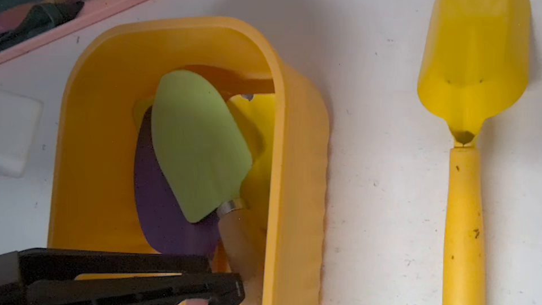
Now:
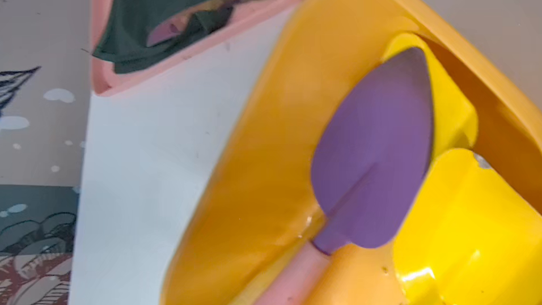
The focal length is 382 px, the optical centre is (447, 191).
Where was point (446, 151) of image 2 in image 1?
moved
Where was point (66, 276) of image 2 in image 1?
out of view
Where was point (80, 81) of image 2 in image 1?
out of view
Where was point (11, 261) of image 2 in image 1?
out of view
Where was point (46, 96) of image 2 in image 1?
out of view
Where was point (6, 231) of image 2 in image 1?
out of view
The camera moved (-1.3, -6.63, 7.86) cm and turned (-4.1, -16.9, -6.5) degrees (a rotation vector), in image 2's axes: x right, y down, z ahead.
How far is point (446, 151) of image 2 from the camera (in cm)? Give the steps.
Same point in image 1: it moved, so can't triangulate
Depth ≈ 15.8 cm
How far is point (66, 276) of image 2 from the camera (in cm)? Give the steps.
Same point in image 1: out of view, so can't triangulate
Depth ≈ 52.3 cm
